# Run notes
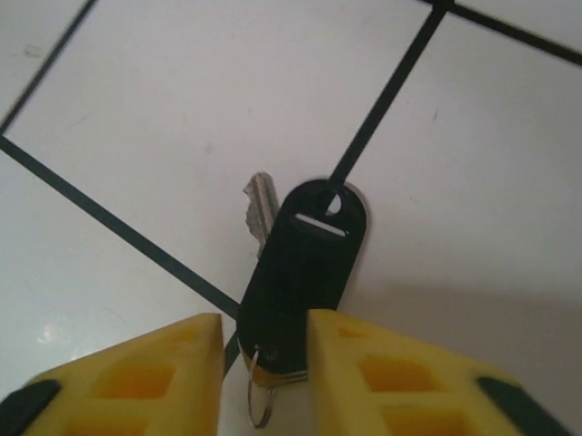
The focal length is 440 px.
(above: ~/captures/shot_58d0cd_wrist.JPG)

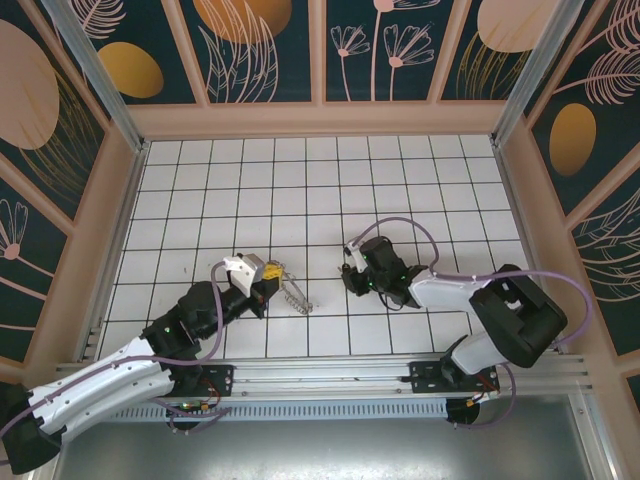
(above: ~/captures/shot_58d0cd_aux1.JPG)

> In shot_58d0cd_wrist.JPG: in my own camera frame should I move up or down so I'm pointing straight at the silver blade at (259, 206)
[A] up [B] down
A
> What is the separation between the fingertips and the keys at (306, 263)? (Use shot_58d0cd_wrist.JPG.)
0.9 inches
